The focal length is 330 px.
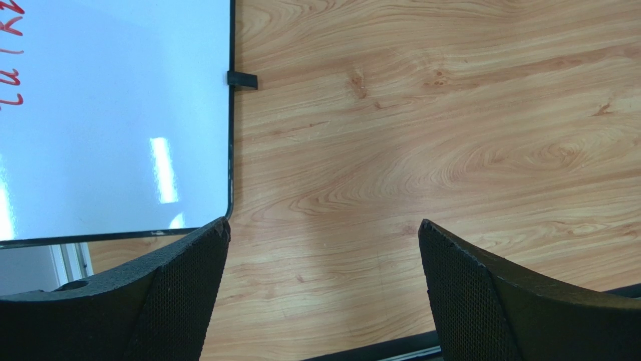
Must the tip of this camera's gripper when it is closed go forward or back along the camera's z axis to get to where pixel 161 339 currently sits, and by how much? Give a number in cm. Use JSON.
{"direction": "back", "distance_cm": 6.2}

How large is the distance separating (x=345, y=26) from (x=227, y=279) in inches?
12.11

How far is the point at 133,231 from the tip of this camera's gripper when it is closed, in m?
0.207

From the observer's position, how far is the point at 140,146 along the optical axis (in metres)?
0.276

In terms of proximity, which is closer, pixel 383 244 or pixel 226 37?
pixel 226 37

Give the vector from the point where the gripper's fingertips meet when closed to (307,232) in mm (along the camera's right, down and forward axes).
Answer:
(-19, 35, 210)

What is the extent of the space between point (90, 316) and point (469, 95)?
38.8 cm

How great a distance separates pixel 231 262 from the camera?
356 millimetres

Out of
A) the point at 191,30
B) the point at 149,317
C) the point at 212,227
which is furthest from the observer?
the point at 191,30

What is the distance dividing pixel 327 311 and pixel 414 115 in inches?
9.36

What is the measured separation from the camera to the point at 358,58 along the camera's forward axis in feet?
1.180

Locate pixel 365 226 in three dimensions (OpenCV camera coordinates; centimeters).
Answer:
(4.5, 4.8, 36.1)

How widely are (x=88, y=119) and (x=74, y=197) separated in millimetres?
62

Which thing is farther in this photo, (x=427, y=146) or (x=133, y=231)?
(x=427, y=146)

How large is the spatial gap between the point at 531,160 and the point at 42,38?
0.467 metres

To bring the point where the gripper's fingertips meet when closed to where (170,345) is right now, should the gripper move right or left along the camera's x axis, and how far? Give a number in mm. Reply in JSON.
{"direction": "left", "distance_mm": 43}

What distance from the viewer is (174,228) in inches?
11.54

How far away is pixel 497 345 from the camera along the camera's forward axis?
8.0cm

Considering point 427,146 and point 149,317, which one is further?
point 427,146

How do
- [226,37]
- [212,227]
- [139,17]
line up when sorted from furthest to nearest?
1. [226,37]
2. [139,17]
3. [212,227]

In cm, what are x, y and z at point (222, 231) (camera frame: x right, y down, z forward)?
(-4.3, 2.0, 13.7)

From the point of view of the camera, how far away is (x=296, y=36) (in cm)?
35.7

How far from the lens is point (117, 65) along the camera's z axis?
265 mm

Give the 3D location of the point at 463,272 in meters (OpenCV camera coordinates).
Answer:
(0.042, 0.027, 0.099)

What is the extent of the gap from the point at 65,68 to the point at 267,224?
8.64 inches

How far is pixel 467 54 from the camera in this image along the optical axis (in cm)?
36.4

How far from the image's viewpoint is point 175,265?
0.309ft
